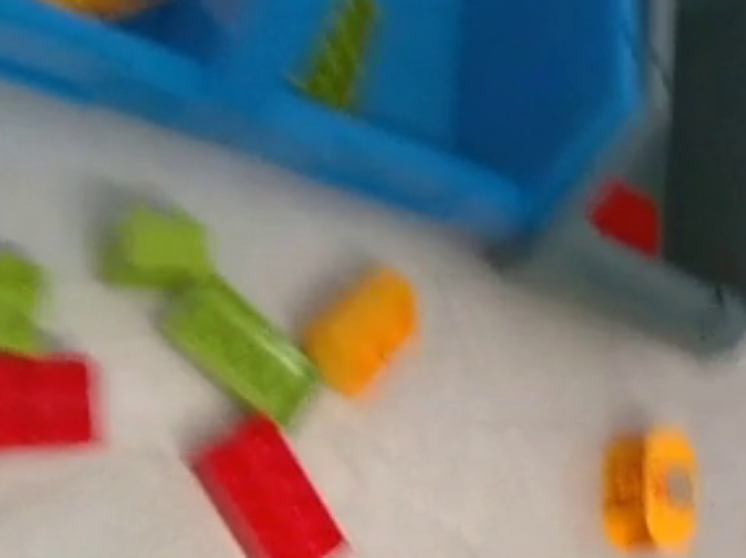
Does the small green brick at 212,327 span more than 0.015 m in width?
Yep
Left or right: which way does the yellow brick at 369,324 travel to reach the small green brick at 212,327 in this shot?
left
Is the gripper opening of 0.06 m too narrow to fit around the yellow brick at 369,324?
Nope
